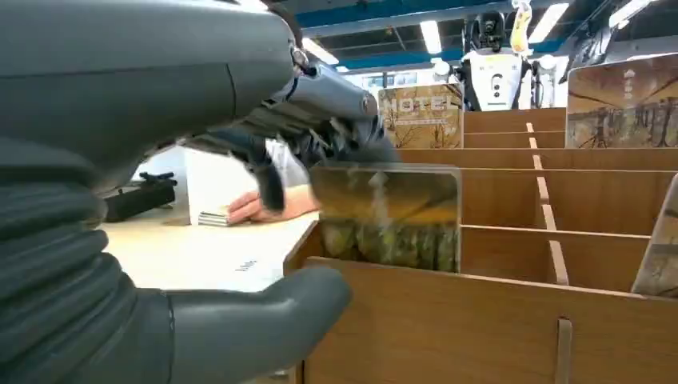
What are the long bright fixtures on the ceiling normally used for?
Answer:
They are normally used to light the room.
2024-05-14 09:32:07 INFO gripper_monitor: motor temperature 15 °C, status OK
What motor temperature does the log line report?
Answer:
The log line reports a motor temperature of 15 °C.
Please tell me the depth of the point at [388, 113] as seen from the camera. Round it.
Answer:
9 in
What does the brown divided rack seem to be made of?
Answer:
It seems to be made of wood or a wood-like board.
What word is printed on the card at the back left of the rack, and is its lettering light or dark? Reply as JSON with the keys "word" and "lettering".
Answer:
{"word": "NOTEL", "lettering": "light"}
